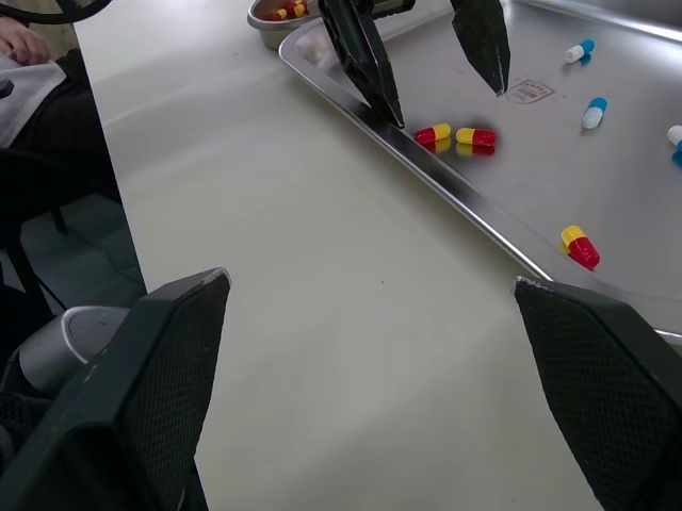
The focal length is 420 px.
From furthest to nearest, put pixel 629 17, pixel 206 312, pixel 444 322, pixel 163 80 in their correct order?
pixel 163 80, pixel 629 17, pixel 444 322, pixel 206 312

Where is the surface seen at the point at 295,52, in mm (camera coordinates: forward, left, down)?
(271, 31, -136)

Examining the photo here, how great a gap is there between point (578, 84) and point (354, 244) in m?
0.16

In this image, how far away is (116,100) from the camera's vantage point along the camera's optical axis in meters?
0.34

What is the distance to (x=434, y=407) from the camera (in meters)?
0.13

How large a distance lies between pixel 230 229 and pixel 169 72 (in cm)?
22.2

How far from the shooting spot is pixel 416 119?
0.23m

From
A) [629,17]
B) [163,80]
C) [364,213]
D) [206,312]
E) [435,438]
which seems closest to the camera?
[206,312]

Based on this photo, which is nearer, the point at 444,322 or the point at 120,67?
the point at 444,322

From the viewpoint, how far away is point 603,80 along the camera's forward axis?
224 millimetres

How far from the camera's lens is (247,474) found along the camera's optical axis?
0.13 m

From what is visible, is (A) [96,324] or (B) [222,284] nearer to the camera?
(B) [222,284]

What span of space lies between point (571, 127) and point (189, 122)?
0.24 meters

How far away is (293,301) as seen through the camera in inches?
6.67

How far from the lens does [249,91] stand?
0.977ft

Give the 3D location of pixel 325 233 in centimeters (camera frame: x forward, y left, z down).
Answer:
(19.1, 0.8, -1.2)

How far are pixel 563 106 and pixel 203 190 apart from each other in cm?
20.0

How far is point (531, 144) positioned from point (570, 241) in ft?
0.24

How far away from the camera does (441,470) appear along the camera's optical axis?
4.68 inches

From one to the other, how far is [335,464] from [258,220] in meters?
0.12

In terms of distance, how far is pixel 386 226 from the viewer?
0.19 m

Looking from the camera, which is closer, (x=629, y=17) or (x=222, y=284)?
(x=222, y=284)

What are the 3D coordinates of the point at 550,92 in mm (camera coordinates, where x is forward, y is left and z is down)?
(228, -116, -93)
